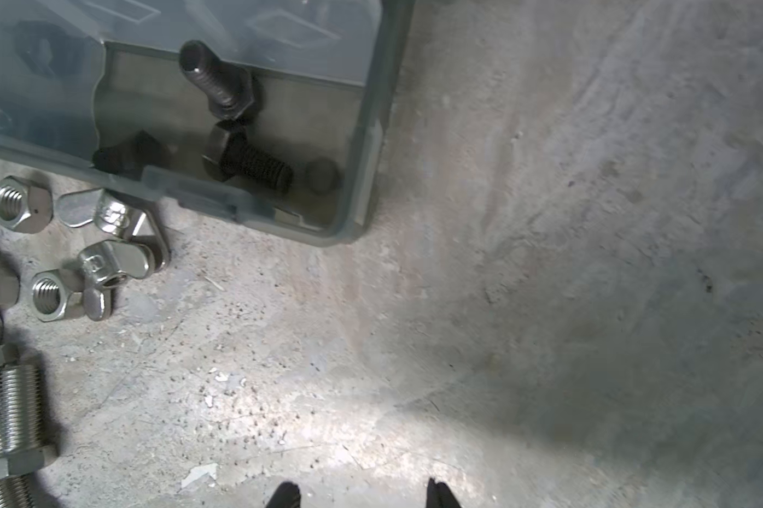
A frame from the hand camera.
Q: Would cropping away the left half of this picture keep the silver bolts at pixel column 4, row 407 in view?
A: no
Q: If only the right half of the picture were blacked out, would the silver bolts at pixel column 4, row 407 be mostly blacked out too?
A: no
